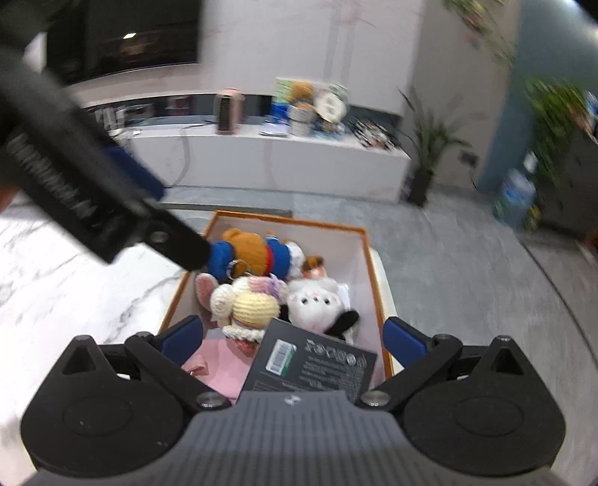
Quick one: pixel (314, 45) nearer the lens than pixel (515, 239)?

Yes.

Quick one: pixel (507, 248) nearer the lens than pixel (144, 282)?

No.

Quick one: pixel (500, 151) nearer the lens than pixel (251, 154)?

No.

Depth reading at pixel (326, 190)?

Approximately 1.51 m.

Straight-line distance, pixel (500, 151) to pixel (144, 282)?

Approximately 2.26 m.

